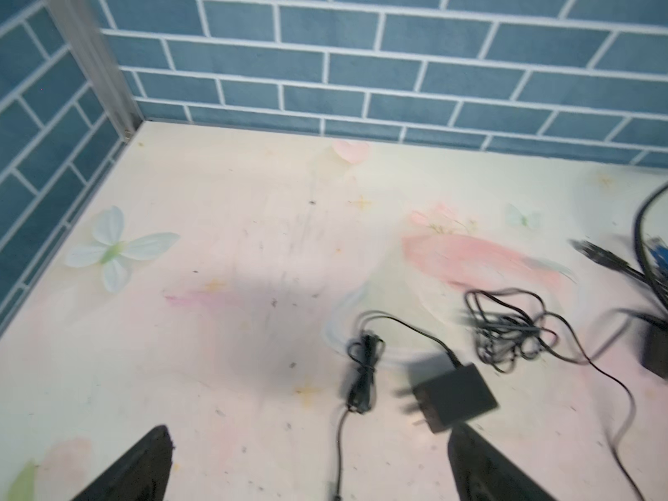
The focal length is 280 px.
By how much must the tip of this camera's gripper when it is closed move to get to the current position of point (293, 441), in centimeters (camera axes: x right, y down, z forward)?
(-2.3, 8.4, 12.2)

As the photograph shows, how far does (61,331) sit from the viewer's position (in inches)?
9.38

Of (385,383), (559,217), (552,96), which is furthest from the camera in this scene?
(552,96)

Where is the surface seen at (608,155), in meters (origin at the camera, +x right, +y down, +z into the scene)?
(0.400, -0.128, 0.469)

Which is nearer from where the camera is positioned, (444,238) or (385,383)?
(385,383)

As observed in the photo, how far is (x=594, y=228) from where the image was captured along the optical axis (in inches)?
14.61

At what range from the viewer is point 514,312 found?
294 millimetres

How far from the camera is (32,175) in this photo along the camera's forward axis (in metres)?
0.309

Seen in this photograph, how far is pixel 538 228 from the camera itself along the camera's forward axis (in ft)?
1.189

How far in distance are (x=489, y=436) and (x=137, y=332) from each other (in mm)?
319

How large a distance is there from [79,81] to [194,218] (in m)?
0.258

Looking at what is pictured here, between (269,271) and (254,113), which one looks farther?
(254,113)

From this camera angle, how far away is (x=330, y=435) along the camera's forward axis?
21.6cm

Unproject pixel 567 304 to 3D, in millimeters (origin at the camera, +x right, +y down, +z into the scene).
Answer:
(235, 53, 307)

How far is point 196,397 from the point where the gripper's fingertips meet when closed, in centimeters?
18.0

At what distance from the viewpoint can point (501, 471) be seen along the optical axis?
0.069 metres

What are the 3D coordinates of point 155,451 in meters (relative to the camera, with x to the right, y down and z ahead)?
(-0.053, 0.055, 0.074)

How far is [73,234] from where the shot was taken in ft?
0.976

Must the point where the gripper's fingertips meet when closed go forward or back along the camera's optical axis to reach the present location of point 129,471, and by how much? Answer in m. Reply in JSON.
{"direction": "back", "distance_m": 0.024}

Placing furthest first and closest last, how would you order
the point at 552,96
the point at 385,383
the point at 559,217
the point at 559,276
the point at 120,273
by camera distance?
1. the point at 552,96
2. the point at 559,217
3. the point at 559,276
4. the point at 120,273
5. the point at 385,383

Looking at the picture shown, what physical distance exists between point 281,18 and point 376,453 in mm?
445

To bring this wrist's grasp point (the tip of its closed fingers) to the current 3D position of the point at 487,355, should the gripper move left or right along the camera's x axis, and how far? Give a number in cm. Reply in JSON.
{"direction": "right", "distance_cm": 14.9}

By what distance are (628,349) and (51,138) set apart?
26.33 inches

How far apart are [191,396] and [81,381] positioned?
100 mm

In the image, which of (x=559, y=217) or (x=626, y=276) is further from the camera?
(x=559, y=217)

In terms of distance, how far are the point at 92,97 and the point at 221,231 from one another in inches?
11.59

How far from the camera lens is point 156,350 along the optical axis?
238 millimetres
